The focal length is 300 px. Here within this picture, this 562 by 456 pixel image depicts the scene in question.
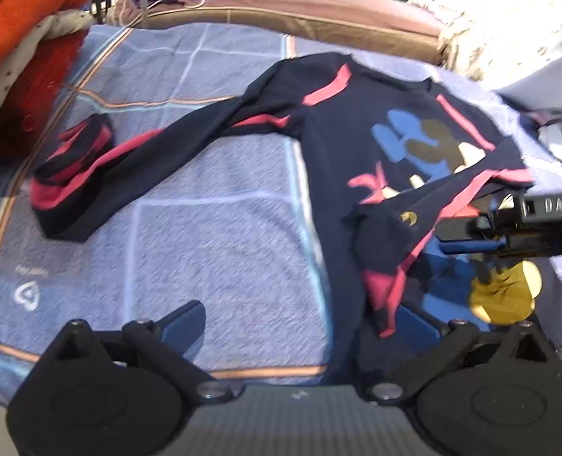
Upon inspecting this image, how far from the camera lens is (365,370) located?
0.195m

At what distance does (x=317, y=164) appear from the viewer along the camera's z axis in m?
0.310

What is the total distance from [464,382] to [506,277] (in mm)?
285

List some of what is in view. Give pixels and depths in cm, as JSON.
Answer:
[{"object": "small navy long-sleeved shirt", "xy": [336, 142], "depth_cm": 33.1}, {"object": "brown pillow", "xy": [296, 16], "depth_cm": 76.9}, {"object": "blue checked blanket", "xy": [215, 234], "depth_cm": 25.0}]

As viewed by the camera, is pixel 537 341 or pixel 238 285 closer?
pixel 537 341

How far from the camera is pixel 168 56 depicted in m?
0.416

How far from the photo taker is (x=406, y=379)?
6.3 centimetres

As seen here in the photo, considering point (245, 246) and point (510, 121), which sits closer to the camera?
point (245, 246)

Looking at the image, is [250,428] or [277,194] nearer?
[250,428]

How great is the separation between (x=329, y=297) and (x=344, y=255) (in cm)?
4.2

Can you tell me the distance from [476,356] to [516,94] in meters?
0.736

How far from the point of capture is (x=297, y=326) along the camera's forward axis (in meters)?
0.211

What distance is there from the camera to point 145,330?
84 mm

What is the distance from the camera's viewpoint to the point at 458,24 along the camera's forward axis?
824 millimetres

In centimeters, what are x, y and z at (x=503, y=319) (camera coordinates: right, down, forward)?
(22.5, 9.4, 23.1)

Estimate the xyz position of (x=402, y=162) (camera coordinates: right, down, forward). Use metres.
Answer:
(0.145, -0.080, 0.333)

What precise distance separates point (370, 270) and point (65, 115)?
39.0cm

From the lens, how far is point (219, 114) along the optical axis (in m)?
0.308
